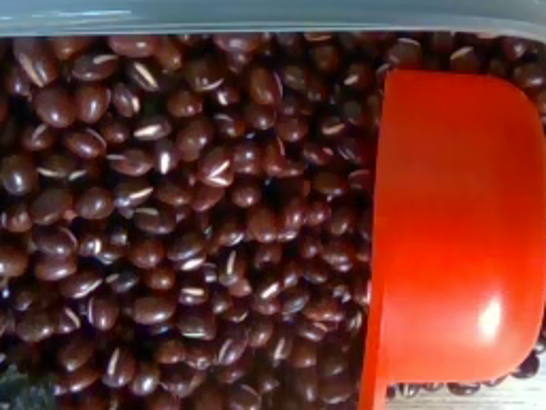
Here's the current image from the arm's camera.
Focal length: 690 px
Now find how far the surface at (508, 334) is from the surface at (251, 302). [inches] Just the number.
2.0
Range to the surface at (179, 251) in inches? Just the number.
5.1
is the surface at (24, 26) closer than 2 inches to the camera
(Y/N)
N.
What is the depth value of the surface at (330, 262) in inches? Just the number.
5.3
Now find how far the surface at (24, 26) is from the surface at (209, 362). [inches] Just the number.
2.8
